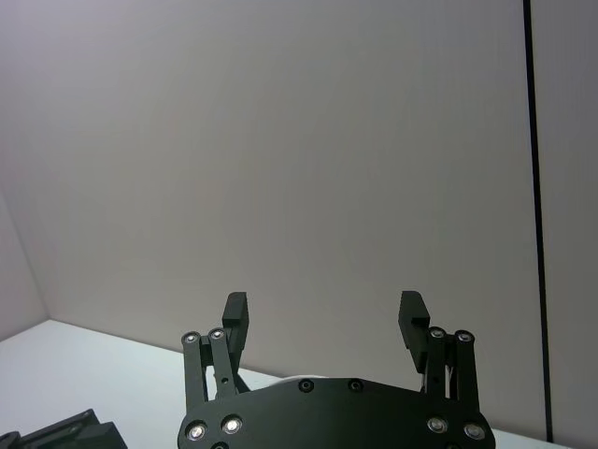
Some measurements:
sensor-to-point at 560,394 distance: 31.2 centimeters.
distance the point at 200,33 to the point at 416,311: 37.6 centimeters.
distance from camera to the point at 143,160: 51.1 centimeters.
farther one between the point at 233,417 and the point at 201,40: The point at 201,40.
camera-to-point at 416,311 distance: 16.2 centimeters.
